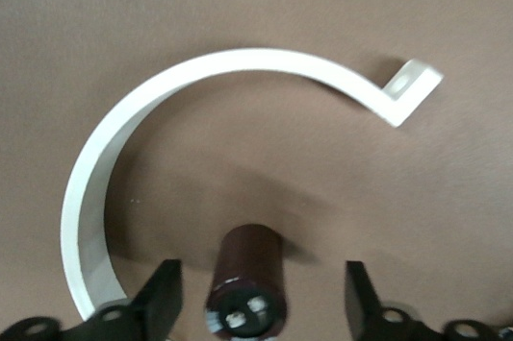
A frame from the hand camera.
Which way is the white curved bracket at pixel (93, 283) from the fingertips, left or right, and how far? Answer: 6.8 cm left
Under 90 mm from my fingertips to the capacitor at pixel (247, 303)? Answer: yep
